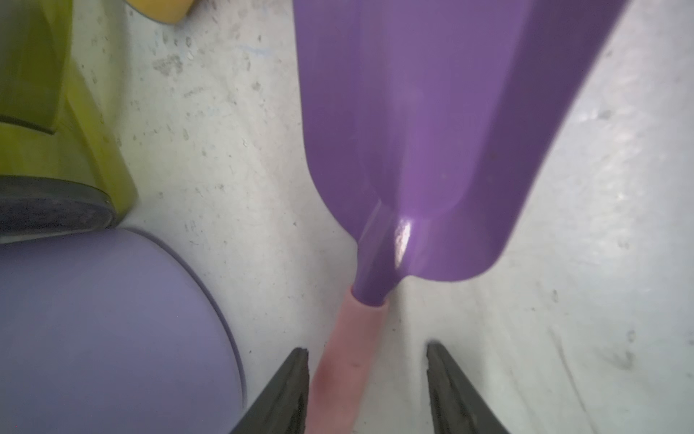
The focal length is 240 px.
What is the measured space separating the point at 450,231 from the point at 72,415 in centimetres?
13.6

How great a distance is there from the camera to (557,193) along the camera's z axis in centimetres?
7.0

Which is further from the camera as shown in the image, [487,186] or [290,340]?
[290,340]

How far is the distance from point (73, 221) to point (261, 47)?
0.395 feet

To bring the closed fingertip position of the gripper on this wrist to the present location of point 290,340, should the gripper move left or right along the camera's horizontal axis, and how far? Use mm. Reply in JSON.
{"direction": "left", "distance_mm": 33}

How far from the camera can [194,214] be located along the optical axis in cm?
12.3

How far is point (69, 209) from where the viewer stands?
10.7cm

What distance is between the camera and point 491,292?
0.269ft

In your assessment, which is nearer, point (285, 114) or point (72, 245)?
point (285, 114)

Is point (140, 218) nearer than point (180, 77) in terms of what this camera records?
No

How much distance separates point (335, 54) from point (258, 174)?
0.053m

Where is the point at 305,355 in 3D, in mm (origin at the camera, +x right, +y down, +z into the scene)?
(-19, 46, 87)

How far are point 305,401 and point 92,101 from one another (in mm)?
176

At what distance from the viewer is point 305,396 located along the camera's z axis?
3.47 inches

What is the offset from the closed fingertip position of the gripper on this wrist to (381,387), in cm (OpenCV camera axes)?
(1.0, 1.8, 1.0)

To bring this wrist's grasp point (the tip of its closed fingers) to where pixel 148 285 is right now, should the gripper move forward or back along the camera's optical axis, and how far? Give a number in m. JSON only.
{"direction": "forward", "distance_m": 0.021}

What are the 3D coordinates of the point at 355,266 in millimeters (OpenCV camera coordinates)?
(-1, 18, 97)

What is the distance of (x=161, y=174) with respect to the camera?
0.409 feet

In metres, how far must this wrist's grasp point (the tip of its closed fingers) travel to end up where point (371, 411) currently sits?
0.036

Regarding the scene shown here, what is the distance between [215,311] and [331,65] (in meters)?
0.127

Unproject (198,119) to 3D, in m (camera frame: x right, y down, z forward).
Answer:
(-0.071, -0.041, 0.108)

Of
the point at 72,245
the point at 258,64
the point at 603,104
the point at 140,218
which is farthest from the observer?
the point at 140,218

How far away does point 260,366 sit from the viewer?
132 millimetres

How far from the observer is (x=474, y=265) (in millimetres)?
82

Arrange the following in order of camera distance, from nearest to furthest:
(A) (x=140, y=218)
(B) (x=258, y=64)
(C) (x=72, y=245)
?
(B) (x=258, y=64)
(C) (x=72, y=245)
(A) (x=140, y=218)

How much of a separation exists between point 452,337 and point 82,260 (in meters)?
0.162

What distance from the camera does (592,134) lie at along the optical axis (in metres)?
0.064
